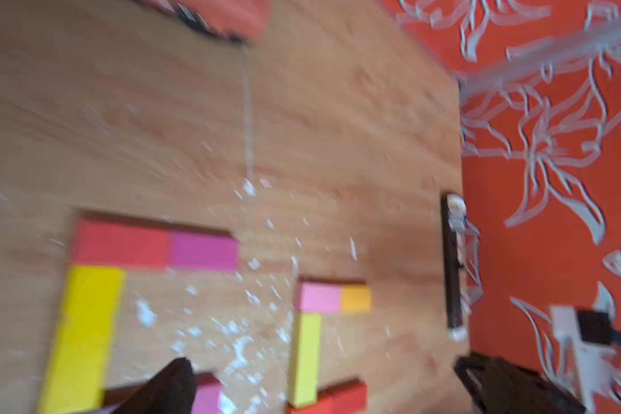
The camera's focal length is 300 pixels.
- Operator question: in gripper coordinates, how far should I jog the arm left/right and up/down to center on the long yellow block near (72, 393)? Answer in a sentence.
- The sideways and vertical offset from the gripper's axis to the long yellow block near (72, 393) is 17.5 centimeters left and 10.5 centimeters down.
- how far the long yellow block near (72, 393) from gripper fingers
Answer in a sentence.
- The gap from the gripper tips to the long yellow block near (72, 393) is around 21.3 centimeters.
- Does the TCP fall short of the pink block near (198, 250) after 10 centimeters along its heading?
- Yes.
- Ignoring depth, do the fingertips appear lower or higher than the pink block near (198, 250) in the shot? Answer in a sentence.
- In the shot, the fingertips appear lower than the pink block near (198, 250).
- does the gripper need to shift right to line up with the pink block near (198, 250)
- No.
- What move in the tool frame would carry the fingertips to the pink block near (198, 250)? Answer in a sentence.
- The hand-frame displacement from the fingertips to the pink block near (198, 250) is 12.2 centimeters left, 6.4 centimeters down and 15.4 centimeters forward.
